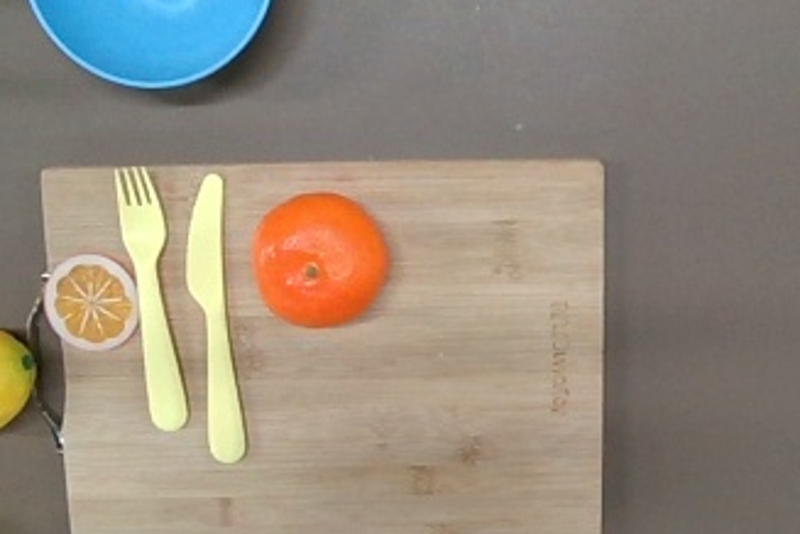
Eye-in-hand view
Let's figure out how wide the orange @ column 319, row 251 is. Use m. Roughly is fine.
0.07m wide.

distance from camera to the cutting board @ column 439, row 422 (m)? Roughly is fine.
The camera is 0.58m from the cutting board @ column 439, row 422.

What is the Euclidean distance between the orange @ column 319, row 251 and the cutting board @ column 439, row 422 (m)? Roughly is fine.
Approximately 0.14m.

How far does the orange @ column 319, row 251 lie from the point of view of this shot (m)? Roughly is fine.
0.51m, roughly.

